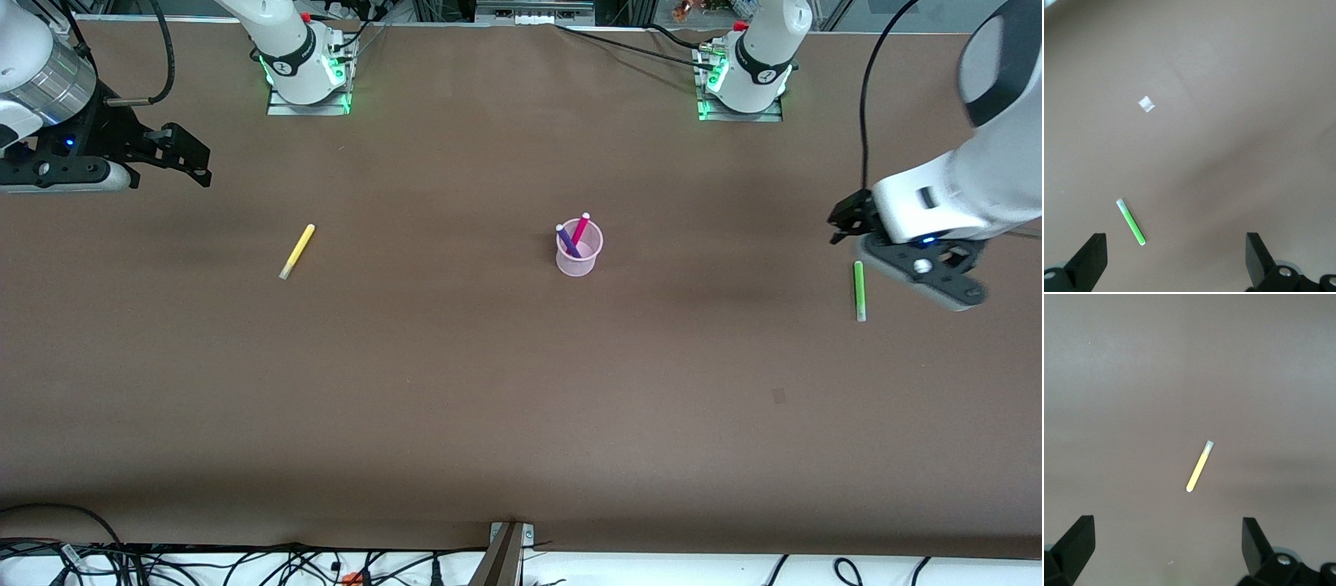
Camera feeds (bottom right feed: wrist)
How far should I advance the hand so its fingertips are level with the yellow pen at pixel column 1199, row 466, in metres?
about 0.427 metres

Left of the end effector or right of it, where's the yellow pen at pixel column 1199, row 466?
right

